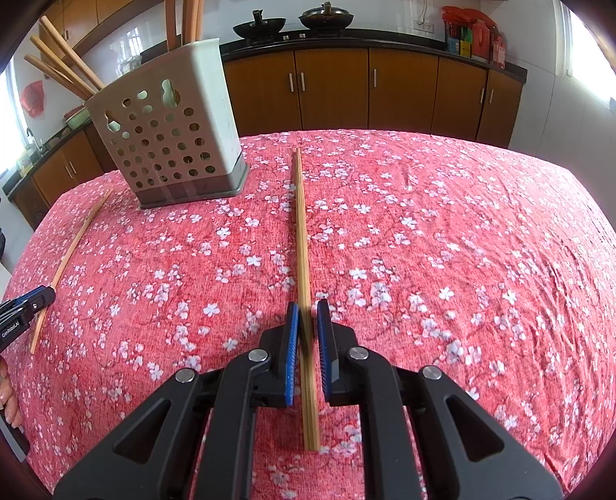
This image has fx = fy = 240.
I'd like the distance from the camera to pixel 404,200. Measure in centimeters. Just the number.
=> 18.8
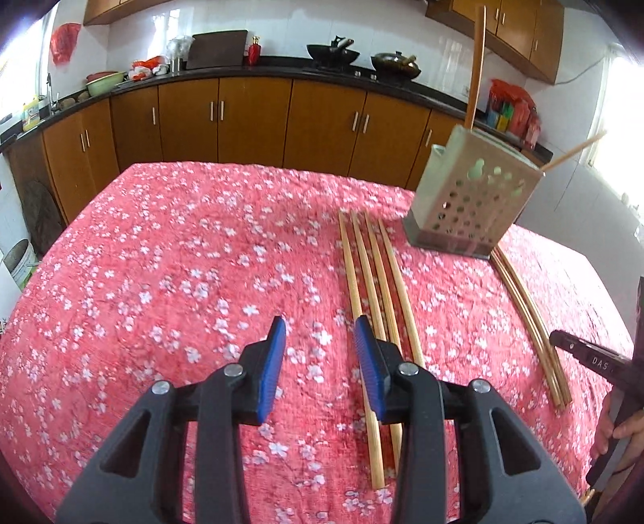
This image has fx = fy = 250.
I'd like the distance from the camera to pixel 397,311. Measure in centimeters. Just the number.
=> 19.9
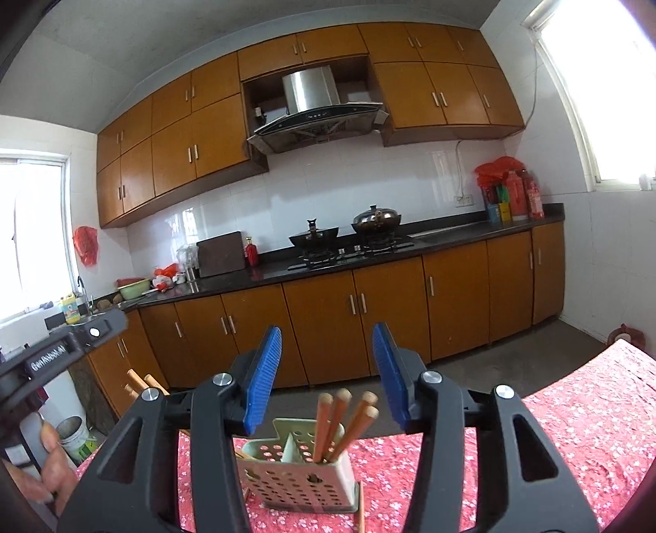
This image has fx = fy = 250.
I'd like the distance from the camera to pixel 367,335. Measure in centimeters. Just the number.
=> 135.2
